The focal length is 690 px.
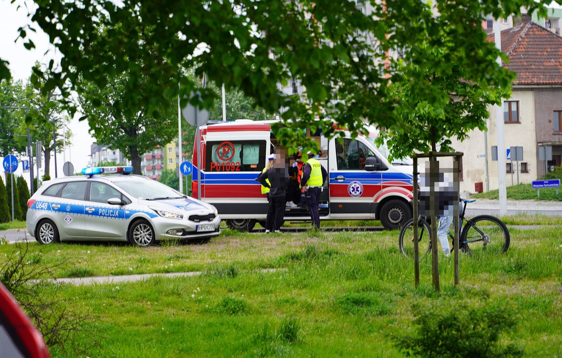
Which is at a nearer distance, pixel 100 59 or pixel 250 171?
pixel 100 59

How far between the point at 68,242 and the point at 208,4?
45.1 feet

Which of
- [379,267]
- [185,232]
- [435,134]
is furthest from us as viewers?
[185,232]

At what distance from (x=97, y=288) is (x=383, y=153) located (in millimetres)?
9748

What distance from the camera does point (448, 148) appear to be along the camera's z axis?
775 centimetres

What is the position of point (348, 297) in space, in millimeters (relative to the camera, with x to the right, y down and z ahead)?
(711, 1241, 7215)

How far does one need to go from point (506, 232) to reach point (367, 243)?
3.35m

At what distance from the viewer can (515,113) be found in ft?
146

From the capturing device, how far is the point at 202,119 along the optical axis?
50.1 ft

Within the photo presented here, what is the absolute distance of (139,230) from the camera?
1469 cm

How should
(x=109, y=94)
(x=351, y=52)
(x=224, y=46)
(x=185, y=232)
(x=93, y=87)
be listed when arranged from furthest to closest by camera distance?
1. (x=109, y=94)
2. (x=93, y=87)
3. (x=185, y=232)
4. (x=351, y=52)
5. (x=224, y=46)

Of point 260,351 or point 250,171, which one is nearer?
point 260,351

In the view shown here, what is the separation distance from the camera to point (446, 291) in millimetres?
7367

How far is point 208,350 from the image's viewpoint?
5.57 m

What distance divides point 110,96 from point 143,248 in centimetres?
3880

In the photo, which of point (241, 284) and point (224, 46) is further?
point (241, 284)

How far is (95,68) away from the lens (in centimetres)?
395

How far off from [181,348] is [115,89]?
45.9 metres

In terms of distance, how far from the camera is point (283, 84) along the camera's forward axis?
372 centimetres

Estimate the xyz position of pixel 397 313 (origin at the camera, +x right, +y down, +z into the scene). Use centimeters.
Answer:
(115, 133, 680)

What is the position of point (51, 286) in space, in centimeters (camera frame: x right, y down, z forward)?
(-288, 135, 862)

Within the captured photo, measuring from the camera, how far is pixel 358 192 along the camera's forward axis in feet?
54.9

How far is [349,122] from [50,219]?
1279cm
